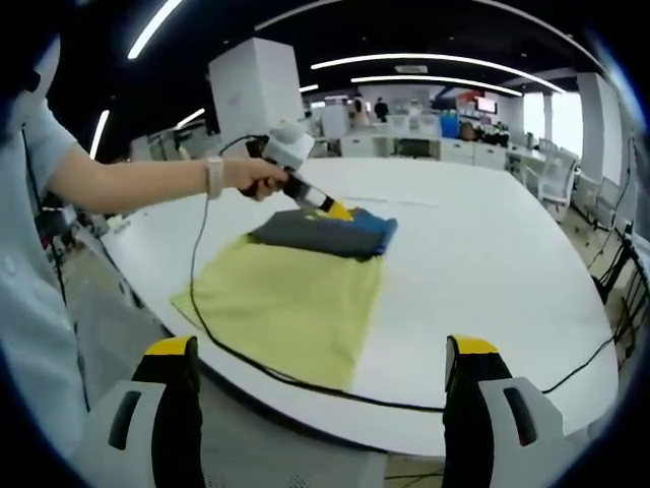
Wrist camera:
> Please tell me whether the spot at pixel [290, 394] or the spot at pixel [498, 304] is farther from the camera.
It's the spot at pixel [498, 304].
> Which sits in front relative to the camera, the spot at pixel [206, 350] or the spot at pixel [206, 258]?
Pretty sure it's the spot at pixel [206, 350].
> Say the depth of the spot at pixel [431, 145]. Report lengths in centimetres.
274.9 centimeters from the camera.
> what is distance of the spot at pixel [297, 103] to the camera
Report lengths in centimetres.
Maybe 296.1 centimeters.
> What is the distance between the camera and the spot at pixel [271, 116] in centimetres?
Estimated at 257.4 centimeters.
